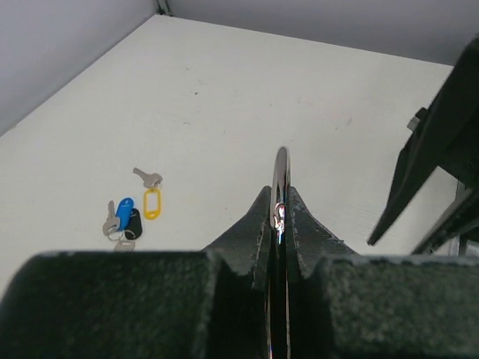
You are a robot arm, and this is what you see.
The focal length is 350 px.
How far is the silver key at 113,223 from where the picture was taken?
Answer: 44.7 cm
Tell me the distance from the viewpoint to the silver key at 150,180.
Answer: 49.0 cm
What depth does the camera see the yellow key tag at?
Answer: 47.2 cm
